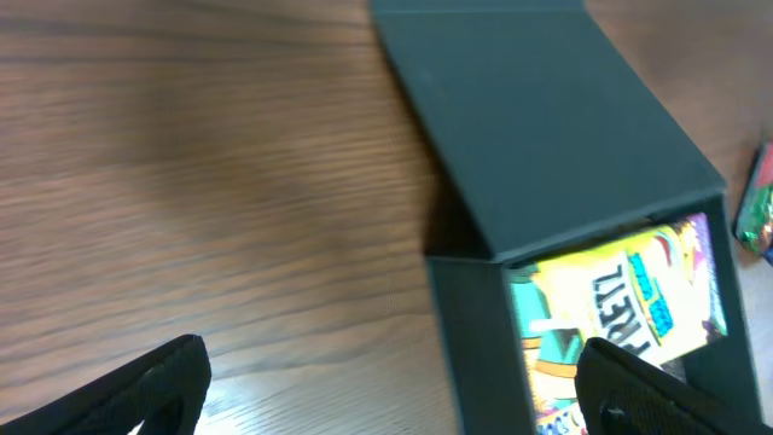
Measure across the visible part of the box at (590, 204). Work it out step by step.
Actual span ≈ 19.7 cm
Edge pixels: (430, 239), (720, 177)
Apparent span = √((720 - 430)² + (239 - 177)²) = 297 px
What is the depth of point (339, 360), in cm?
24.1
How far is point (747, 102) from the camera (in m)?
0.420
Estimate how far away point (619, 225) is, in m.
0.227
